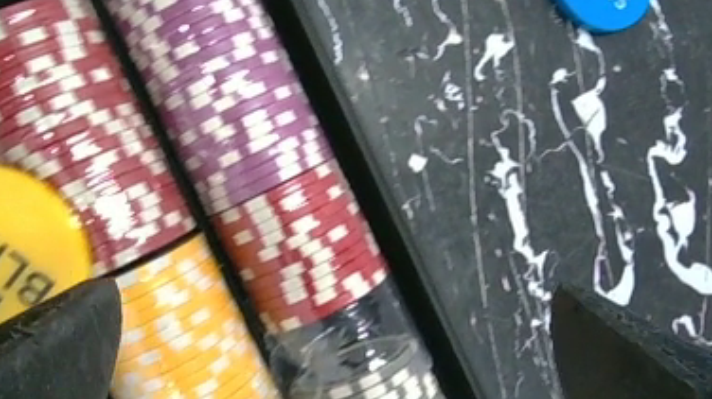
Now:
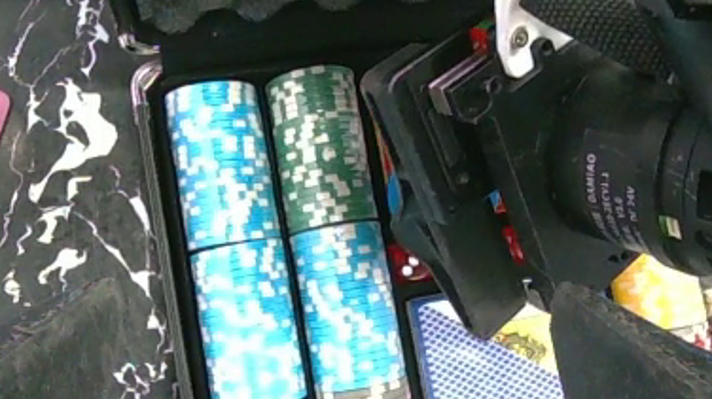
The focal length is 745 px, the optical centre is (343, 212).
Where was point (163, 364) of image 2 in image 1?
out of view
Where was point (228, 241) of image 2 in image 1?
out of view
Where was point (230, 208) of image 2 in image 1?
out of view
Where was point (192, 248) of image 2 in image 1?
out of view
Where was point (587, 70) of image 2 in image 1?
out of view
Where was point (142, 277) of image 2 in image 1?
out of view
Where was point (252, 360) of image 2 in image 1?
out of view
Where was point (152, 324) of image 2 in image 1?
out of view
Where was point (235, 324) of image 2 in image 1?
out of view
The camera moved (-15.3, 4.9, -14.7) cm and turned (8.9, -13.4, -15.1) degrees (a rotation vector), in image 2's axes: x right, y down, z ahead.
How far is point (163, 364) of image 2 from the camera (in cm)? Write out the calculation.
Same point in image 1: out of view, so can't triangulate
Estimated depth ≈ 33.5 cm
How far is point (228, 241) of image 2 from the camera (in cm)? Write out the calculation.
Same point in image 1: out of view, so can't triangulate
Estimated depth ≈ 30.0 cm
